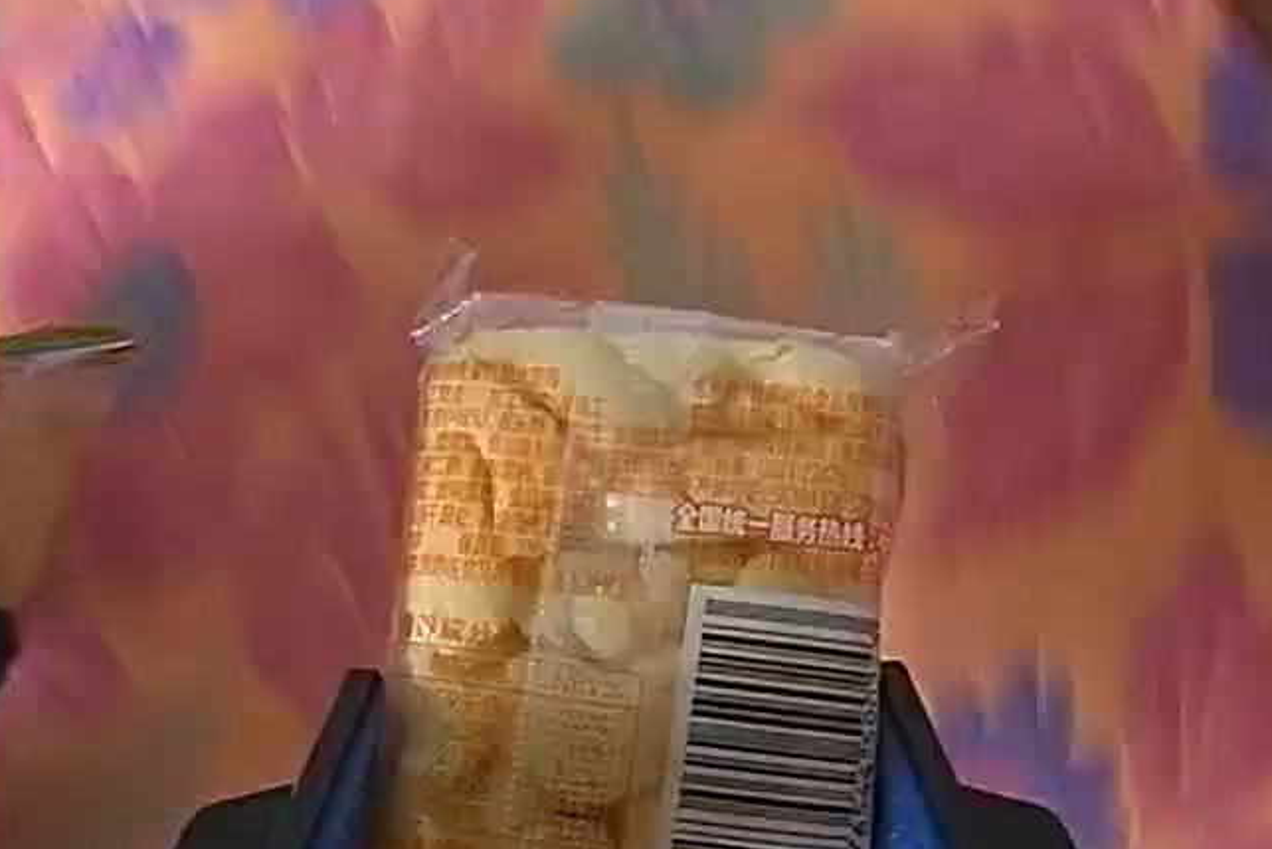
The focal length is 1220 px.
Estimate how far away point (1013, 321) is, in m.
0.189
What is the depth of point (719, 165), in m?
0.215
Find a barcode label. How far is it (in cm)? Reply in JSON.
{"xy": [766, 804], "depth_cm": 10.3}
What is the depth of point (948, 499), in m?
0.180
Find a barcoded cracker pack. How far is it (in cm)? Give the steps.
Pixel: (624, 848)
Endpoints: (393, 693), (872, 734)
Size in pixels = sqrt((872 - 393)^2 + (734 - 693)^2) = 481 px
Physical size ≈ 4.4 cm
Depth = focal length * physical size / size in pixels = 1220 * 4.4 / 481 = 11.2 cm
